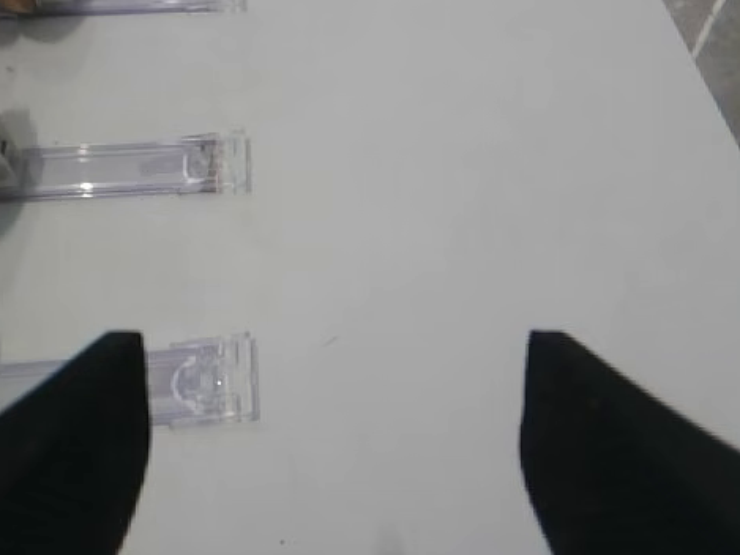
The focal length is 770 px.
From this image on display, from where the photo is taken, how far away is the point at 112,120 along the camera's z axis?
423mm

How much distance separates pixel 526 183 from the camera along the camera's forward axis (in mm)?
413

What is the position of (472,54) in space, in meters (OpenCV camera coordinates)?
(0.062, -0.136, 0.463)

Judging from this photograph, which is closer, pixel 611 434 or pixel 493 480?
pixel 611 434

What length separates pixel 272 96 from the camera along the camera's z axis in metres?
0.438

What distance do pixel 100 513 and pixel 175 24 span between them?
0.421 m

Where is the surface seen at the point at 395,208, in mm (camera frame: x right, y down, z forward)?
(13, -36, 400)

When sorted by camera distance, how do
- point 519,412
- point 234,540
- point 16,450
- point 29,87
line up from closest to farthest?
point 16,450, point 234,540, point 519,412, point 29,87

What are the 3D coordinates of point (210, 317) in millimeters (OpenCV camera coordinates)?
(-75, 19, 361)

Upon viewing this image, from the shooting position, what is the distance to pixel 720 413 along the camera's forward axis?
34.9 cm

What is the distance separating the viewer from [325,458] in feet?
1.079

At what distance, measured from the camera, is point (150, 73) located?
1.458ft

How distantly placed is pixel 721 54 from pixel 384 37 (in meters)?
1.394

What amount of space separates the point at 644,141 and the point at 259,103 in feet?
0.711

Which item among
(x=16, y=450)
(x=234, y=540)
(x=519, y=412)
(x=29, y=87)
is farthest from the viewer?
(x=29, y=87)

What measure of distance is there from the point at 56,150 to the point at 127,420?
340 millimetres

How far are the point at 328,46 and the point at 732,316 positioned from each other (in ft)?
0.875

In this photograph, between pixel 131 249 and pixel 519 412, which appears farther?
pixel 131 249

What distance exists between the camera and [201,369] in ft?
1.136

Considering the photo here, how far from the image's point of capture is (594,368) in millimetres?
106

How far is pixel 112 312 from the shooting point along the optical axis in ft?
1.179

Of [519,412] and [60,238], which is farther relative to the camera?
[60,238]
